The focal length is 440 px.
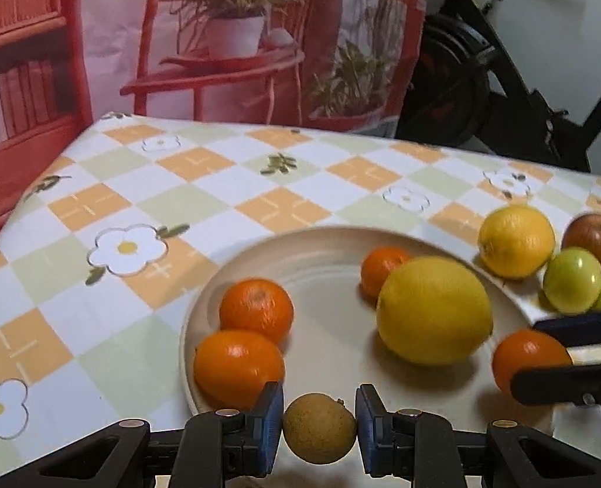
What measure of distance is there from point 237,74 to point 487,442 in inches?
33.63

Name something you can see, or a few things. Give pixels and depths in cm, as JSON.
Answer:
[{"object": "small brown fruit", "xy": [319, 427], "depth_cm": 13.1}, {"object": "big lemon", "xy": [433, 310], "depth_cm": 19.4}, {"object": "beige plate", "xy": [325, 251], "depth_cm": 27.4}, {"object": "mandarin", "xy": [530, 360], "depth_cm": 17.5}, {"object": "red apple", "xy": [597, 240], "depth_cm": 27.6}, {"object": "checked tablecloth", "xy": [102, 199], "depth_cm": 32.8}]

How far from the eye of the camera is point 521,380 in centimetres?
16.8

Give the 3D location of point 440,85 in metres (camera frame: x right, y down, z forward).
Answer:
(0.447, -0.526, 1.317)

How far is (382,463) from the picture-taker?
10.3 centimetres

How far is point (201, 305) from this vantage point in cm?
21.5

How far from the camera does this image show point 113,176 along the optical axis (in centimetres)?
35.9

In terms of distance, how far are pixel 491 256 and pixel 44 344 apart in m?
0.288

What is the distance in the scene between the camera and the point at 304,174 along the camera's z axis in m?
0.391

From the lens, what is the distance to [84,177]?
35.4 centimetres

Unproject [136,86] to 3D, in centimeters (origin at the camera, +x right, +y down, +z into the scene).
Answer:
(-27.9, -27.5, 68.1)

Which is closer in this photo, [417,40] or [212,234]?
[212,234]

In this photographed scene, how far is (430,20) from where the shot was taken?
4.106ft

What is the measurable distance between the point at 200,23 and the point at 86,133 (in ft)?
1.264

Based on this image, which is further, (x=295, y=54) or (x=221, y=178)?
(x=295, y=54)

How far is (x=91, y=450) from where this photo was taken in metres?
0.079

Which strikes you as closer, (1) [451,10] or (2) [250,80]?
(2) [250,80]

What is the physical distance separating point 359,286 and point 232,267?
0.079 meters
